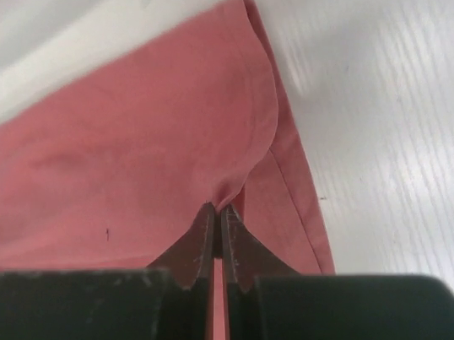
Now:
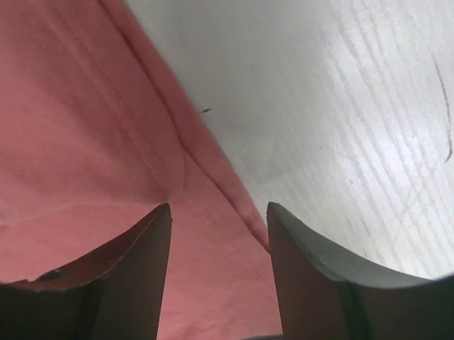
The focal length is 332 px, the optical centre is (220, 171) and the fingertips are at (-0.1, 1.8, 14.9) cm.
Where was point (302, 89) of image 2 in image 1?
[389, 200]
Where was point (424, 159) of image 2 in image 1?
out of view
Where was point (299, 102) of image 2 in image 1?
[385, 208]
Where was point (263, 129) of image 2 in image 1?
[357, 219]
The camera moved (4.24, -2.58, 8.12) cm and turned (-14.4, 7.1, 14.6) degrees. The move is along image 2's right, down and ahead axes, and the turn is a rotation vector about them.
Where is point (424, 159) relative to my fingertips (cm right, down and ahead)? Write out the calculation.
Match in image 1: out of view, so can't triangulate
Estimated depth ≈ 14.6 cm
Right of the camera = (x − centre x) × depth / focal length = (424 − 220) × 14.6 / 332 = 9.0 cm
Down from the camera = (y − centre y) × depth / focal length = (159 − 171) × 14.6 / 332 = -0.5 cm
Offset = (right, down, depth) − fingertips = (9.0, -0.5, 14.6) − (-0.1, 1.8, 14.9) = (9.1, -2.3, -0.3) cm
Is that point where the fingertips would close? no
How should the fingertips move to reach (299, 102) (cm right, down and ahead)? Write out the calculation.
Match in image 1: (385, 208)
Lens distortion: small
Corrected for the turn = (385, 208) rotated by (14.4, -7.1, -14.6) degrees = (333, 89)
Shift in x = 333 − 299 = 34 px
Pixels from centre = 333 − 220 = 113 px
Depth = (focal length × move right − pixels from centre × move ahead) / shift = (332 × 4.24 − 113 × 8.12) / 34 = (1407.68 − 917.56) / 34 = 490.12 / 34 = 14.4 cm
Right of the camera = (x − centre x) × depth / focal length = (299 − 220) × 14.4 / 332 = 3.4 cm
Down from the camera = (y − centre y) × depth / focal length = (102 − 171) × 14.4 / 332 = -3.0 cm
Offset = (right, down, depth) − fingertips = (3.4, -3.0, 14.4) − (-0.1, 1.8, 14.9) = (3.5, -4.8, -0.5) cm
Is that point where the fingertips would close? no
